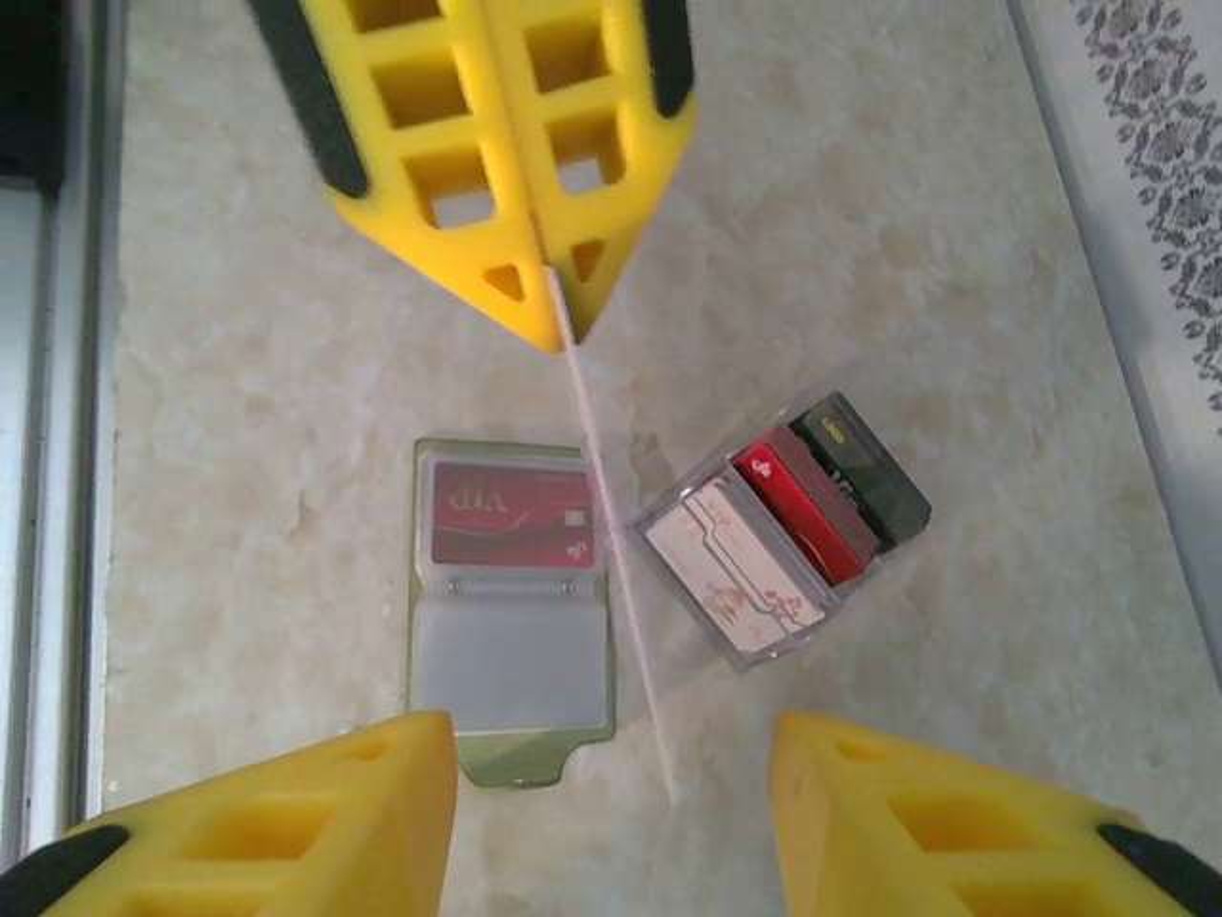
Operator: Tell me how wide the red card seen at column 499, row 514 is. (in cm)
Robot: 5.3 cm.
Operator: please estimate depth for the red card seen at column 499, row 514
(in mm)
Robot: 394 mm.
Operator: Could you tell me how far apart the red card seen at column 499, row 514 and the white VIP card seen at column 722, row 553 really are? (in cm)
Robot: 12.0 cm.
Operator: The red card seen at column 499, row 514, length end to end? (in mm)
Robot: 85 mm.
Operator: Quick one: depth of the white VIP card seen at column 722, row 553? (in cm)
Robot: 40.1 cm.
